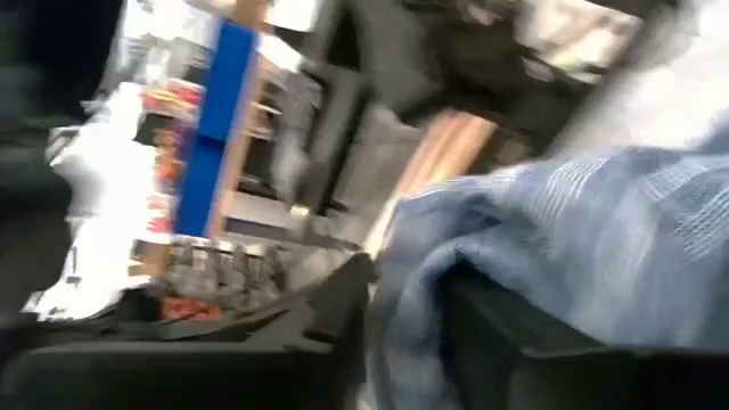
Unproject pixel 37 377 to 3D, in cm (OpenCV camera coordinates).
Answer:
(-3.2, 1.7, 3.6)

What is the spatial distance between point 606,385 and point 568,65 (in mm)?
342

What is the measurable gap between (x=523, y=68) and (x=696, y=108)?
114 millimetres

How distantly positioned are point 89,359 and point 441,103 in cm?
28.8

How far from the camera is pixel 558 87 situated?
30.5 centimetres

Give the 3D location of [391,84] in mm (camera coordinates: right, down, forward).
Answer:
(22, -101, 305)

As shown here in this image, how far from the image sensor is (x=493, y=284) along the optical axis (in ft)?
0.268

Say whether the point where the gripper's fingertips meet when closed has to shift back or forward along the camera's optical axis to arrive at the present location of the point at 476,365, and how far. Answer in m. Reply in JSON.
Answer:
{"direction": "back", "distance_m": 0.034}

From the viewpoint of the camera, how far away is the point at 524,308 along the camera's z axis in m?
0.072

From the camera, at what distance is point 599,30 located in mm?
303

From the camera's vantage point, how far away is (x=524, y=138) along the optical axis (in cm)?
33.2

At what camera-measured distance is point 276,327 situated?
0.063 metres

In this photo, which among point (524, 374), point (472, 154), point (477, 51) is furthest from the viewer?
point (472, 154)

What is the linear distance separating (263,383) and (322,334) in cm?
2.6

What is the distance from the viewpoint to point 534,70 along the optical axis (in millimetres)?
292

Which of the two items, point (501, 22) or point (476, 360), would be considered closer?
point (476, 360)

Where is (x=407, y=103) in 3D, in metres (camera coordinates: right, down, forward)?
(0.035, -0.085, 0.304)

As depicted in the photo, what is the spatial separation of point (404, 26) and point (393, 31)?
0.011 metres

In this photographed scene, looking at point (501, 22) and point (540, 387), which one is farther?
point (501, 22)

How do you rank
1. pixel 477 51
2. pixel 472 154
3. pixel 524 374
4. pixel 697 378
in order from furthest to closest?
1. pixel 472 154
2. pixel 477 51
3. pixel 524 374
4. pixel 697 378

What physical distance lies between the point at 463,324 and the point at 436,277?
0.045 ft

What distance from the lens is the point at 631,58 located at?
286 mm

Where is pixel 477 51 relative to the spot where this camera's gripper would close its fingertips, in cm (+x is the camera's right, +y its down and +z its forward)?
(7.3, -13.4, 16.4)

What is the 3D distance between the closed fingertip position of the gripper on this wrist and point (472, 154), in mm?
314

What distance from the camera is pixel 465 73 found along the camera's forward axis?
273 millimetres

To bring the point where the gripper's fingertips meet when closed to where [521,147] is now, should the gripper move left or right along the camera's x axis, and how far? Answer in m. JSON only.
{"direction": "right", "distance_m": 0.134}
